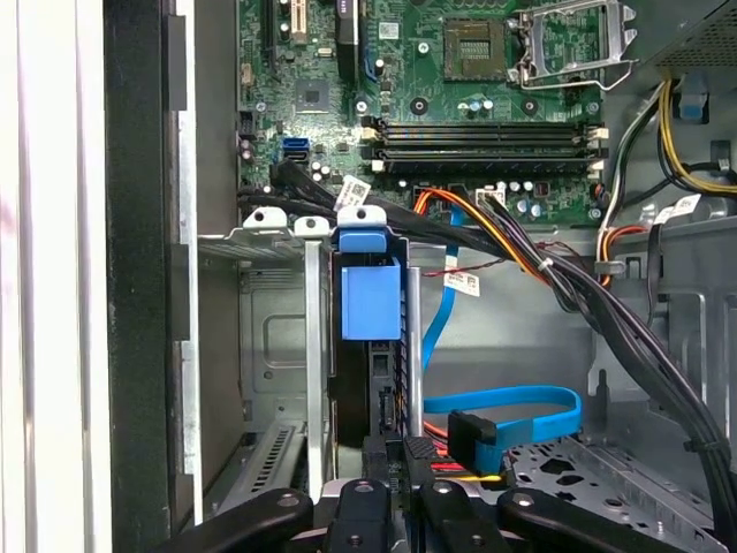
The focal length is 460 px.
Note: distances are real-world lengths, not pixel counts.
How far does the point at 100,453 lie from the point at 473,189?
1.030 feet

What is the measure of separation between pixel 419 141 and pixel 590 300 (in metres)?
0.142

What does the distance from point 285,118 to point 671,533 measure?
1.004ft

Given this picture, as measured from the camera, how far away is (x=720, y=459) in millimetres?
188

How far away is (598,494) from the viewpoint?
0.237 m

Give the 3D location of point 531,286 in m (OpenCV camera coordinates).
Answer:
(0.118, 0.003, 0.325)

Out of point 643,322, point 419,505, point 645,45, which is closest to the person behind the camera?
point 419,505

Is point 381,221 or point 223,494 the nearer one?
point 381,221

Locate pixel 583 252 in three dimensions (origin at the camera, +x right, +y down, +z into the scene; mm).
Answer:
(150, -20, 314)

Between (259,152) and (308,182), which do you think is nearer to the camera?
(308,182)

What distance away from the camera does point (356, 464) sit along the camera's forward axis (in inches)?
6.61

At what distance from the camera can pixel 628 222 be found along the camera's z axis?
1.039ft

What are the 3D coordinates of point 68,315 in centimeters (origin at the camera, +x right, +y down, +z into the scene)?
(-20.8, 2.3, 31.7)

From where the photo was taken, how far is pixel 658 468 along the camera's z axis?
260mm

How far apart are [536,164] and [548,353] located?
0.133m

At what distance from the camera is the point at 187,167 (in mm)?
152

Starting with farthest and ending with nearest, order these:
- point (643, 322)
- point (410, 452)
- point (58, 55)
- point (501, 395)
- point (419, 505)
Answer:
point (58, 55) → point (643, 322) → point (501, 395) → point (410, 452) → point (419, 505)

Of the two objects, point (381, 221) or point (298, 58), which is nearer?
point (381, 221)

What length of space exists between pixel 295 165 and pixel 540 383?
22.5 centimetres

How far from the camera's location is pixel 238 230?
0.540 ft

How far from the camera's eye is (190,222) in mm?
152

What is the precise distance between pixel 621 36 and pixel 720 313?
0.184 m

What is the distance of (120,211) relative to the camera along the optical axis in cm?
14.4
